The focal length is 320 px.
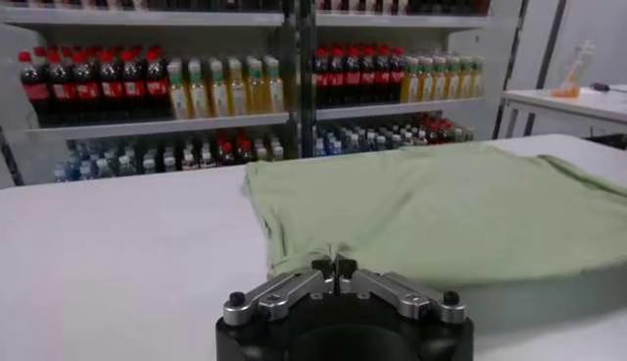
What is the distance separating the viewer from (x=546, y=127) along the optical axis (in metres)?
2.653

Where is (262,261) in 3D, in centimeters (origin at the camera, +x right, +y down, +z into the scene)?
(-5.8, 8.5, 36.3)

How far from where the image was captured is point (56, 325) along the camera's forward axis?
11.08 inches

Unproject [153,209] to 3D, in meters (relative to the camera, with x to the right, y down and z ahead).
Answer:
(-0.228, 0.033, 0.458)

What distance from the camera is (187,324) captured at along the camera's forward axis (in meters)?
0.283

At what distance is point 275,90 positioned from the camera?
1277 millimetres

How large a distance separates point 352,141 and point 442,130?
1.588 feet

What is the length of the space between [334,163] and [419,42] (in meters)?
1.454

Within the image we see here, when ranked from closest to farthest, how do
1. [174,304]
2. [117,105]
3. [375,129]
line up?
[174,304], [117,105], [375,129]

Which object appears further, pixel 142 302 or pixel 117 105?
pixel 117 105

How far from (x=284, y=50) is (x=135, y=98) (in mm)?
572

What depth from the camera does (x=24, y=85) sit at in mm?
1025

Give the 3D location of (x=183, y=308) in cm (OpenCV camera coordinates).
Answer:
(-12.1, 11.4, 29.9)

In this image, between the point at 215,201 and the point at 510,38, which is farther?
the point at 510,38

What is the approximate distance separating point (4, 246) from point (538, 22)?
9.774 feet

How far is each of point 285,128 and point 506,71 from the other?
40.96 inches

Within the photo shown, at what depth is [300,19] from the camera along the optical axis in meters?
1.105

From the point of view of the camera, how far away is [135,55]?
1115 mm

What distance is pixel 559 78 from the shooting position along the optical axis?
246.8 cm

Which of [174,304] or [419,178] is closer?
[174,304]

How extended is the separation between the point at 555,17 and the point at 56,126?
302.5 centimetres

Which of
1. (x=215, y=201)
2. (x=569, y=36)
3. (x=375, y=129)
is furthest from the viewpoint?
(x=569, y=36)

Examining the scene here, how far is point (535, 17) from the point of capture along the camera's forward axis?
224.6 centimetres
